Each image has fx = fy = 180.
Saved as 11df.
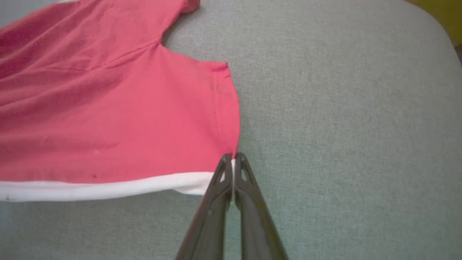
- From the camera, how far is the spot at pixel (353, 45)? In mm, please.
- ~229 millimetres
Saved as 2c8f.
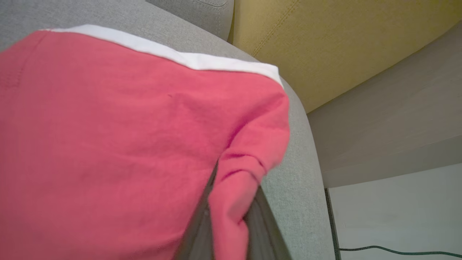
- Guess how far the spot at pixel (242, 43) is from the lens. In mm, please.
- ~401 millimetres
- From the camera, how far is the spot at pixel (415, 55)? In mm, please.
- ~355 millimetres
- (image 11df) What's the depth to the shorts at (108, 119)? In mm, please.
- ~190 millimetres
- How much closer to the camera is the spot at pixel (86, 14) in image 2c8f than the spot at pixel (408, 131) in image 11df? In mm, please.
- 46 millimetres
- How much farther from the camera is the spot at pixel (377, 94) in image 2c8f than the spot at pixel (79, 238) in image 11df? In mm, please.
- 232 millimetres
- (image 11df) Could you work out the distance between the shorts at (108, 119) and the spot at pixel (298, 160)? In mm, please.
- ~208 millimetres
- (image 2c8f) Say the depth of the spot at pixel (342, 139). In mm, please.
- ~476 millimetres
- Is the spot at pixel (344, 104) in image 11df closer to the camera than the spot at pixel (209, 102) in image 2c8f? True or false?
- false
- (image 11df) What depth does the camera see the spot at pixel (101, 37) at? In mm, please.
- ~225 millimetres
